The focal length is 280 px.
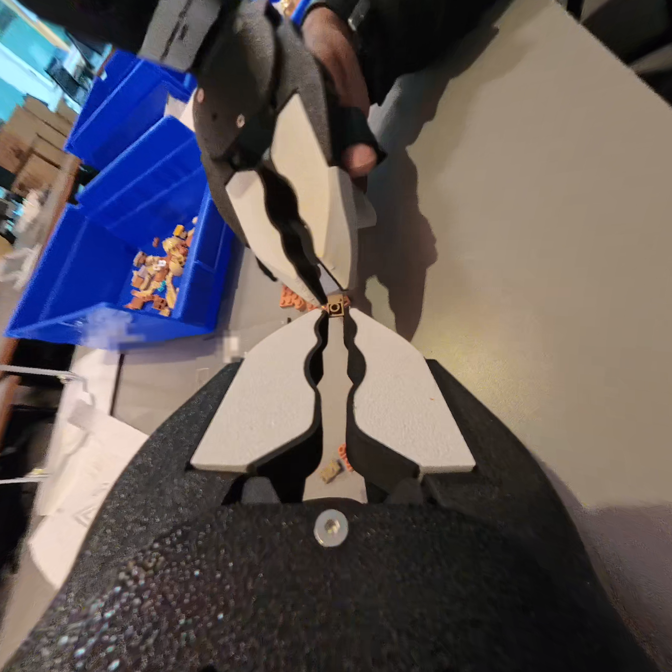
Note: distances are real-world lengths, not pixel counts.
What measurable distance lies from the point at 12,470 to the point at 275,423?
1.872 metres

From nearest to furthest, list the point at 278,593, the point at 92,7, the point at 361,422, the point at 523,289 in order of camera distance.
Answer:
the point at 278,593 < the point at 361,422 < the point at 92,7 < the point at 523,289

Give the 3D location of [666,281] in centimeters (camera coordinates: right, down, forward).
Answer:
(15.6, -2.5, 13.3)

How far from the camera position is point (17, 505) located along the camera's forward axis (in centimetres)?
138.8

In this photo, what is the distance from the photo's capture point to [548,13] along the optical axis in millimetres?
209

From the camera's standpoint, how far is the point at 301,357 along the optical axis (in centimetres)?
9.5

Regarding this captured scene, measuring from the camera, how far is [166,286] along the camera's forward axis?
0.392 metres

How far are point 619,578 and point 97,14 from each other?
1.004 ft

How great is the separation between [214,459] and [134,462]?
17mm

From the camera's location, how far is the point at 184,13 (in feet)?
0.426

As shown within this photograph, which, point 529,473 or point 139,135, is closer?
point 529,473

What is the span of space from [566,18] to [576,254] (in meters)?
0.189

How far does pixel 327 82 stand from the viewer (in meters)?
0.128

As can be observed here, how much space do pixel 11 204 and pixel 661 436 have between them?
3.333 m

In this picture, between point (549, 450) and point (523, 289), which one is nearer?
point (549, 450)

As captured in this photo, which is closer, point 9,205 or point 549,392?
point 549,392

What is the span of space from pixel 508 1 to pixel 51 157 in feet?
9.058

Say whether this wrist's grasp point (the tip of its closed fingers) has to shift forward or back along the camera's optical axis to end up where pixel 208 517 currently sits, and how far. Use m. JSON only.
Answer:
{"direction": "back", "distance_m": 0.092}

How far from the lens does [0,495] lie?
1275 mm

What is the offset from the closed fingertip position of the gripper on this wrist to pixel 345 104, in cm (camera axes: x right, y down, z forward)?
(0.6, -12.9, 2.7)

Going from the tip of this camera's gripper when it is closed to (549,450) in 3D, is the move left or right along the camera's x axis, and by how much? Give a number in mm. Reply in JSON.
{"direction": "right", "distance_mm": 104}

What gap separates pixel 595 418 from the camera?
0.431 feet

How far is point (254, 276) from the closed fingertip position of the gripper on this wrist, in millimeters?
188

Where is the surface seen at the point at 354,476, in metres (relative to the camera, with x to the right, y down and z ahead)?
(0.012, 0.091, 0.182)

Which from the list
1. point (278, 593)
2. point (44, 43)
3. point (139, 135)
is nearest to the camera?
point (278, 593)

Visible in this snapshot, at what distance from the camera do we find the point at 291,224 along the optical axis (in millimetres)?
164

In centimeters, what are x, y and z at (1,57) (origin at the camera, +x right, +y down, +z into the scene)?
(-460.8, -383.6, 388.5)
